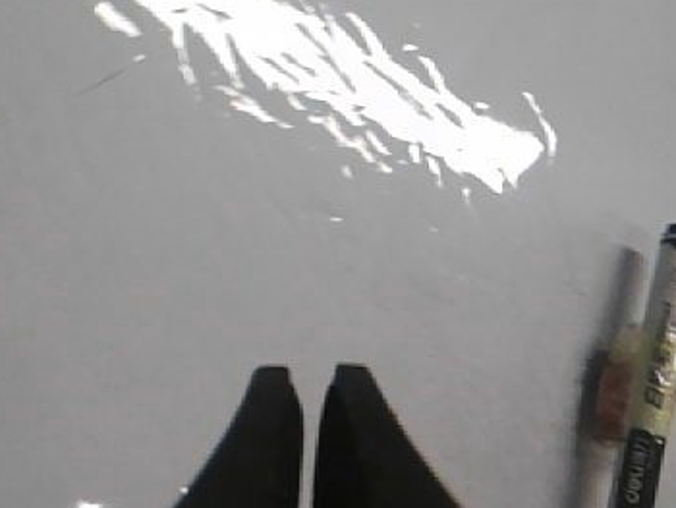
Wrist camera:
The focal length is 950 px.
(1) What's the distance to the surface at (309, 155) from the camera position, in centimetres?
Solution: 31.2 centimetres
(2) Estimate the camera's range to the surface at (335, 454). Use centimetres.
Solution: 10.0 centimetres
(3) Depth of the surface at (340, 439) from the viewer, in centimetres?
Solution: 9.8 centimetres
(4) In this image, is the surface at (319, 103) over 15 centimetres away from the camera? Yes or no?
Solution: yes
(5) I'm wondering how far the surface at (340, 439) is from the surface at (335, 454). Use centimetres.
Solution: 0.3 centimetres
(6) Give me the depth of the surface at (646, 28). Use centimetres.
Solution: 39.0 centimetres
